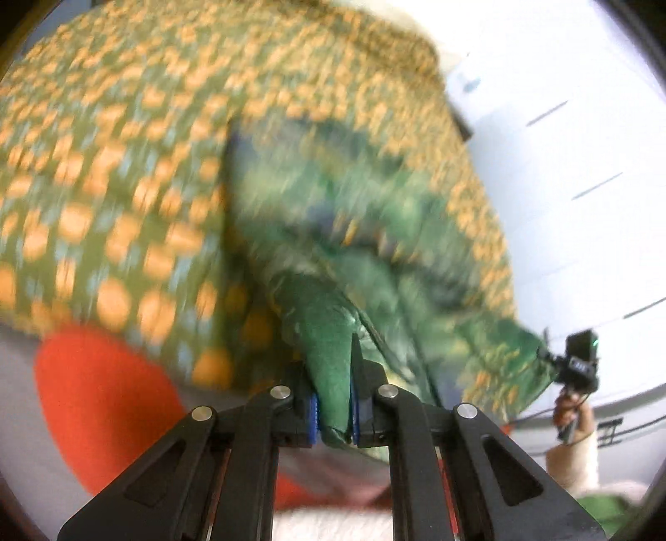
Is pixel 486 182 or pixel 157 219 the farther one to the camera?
pixel 486 182

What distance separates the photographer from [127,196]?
0.690ft

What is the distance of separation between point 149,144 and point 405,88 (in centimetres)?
109.5

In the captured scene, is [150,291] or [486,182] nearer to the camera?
[150,291]

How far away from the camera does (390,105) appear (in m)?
0.703

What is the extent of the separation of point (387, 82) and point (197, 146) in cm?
90.3

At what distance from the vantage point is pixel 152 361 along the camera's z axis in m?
0.184

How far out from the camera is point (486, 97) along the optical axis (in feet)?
4.879

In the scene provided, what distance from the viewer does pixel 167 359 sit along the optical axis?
19.4cm

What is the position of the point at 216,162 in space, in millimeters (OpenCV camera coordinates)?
(-150, -149, 288)

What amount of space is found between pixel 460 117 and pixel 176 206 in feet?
6.647

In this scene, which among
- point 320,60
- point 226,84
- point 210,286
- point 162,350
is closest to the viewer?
point 162,350

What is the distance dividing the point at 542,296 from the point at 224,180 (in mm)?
1609

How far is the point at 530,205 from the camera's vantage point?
1.283 meters

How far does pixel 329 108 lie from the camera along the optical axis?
48.7 cm

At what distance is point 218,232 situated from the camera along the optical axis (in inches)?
10.41

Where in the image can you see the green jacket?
[333,375]

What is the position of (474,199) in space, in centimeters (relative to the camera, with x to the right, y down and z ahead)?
(53.5, -28.5, 81.7)
